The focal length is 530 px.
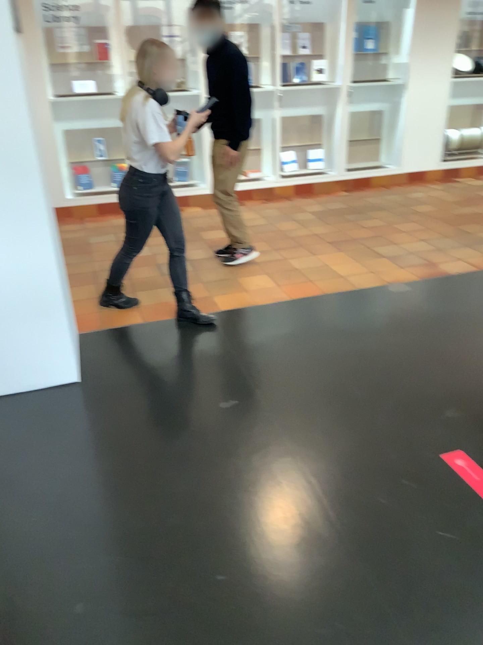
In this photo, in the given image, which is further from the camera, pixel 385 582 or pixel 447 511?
pixel 447 511

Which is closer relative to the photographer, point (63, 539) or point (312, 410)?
point (63, 539)

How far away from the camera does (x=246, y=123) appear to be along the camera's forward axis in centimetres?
371

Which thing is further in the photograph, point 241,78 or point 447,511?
point 241,78

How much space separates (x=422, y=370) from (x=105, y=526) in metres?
1.71

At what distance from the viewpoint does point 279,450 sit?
7.27 ft

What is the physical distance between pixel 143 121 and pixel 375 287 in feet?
6.25

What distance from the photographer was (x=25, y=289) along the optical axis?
246cm

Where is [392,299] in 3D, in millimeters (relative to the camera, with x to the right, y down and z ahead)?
(1002, -103, 3521)

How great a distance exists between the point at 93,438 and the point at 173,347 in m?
0.84

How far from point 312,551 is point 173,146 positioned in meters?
2.14

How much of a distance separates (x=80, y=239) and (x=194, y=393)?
9.37 ft

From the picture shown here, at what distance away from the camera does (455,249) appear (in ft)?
14.3

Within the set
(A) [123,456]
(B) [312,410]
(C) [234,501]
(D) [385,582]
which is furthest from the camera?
(B) [312,410]

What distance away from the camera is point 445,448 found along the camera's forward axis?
2.18 meters

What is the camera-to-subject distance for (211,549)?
1.77 metres

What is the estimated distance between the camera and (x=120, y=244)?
10.9 feet

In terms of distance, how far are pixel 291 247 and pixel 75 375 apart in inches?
95.5

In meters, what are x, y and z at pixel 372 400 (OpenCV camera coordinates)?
(0.62, 0.40, 2.52)

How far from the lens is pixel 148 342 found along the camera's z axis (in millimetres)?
3096

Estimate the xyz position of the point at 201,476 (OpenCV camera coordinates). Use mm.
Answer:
(-153, 627, 2086)

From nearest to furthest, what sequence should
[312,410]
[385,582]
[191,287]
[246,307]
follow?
1. [385,582]
2. [312,410]
3. [246,307]
4. [191,287]

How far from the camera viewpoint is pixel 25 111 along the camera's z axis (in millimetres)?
2203
